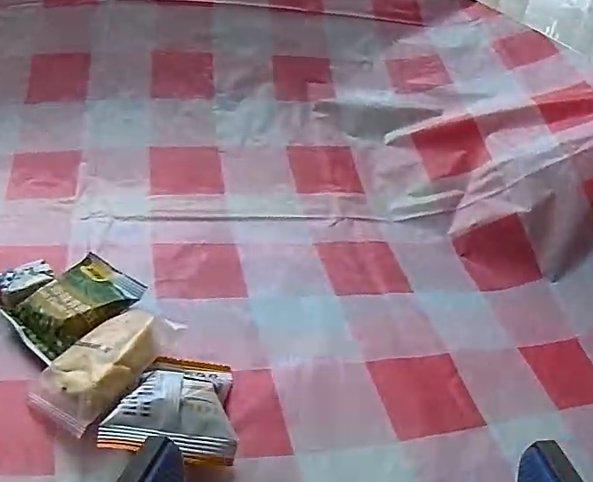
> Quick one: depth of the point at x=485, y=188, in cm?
42.1 centimeters
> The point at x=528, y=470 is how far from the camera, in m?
0.098 meters
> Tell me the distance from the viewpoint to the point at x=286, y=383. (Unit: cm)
28.0 centimeters
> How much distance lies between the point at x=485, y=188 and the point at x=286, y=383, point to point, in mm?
241 millimeters
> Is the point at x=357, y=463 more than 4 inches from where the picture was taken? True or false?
true
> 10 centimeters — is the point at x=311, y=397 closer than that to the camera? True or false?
false
